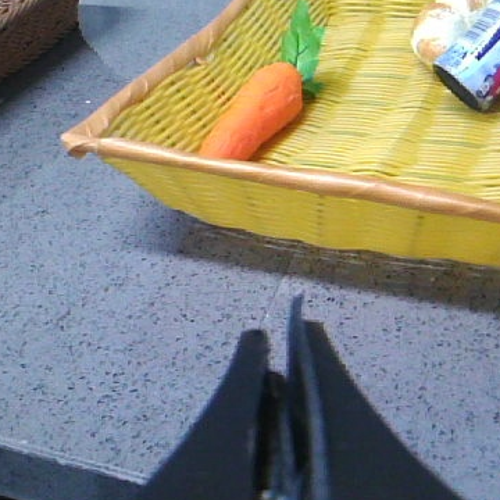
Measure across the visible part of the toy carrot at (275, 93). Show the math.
Physical size ≈ 4.1 cm
Edge pixels: (252, 77), (301, 111)
Size in the image = √((301 - 252)² + (111 - 77)²) = 60 px
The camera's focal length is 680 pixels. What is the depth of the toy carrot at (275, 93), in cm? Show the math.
Depth = focal length · physical size / size in the image = 680 · 4.1 / 60 = 46.5 cm
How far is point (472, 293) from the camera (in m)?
0.342
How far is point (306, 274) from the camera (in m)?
0.363
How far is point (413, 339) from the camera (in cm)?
32.1
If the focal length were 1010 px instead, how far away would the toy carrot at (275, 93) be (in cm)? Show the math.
Depth = focal length · physical size / size in the image = 1010 · 4.1 / 60 = 69.0 cm
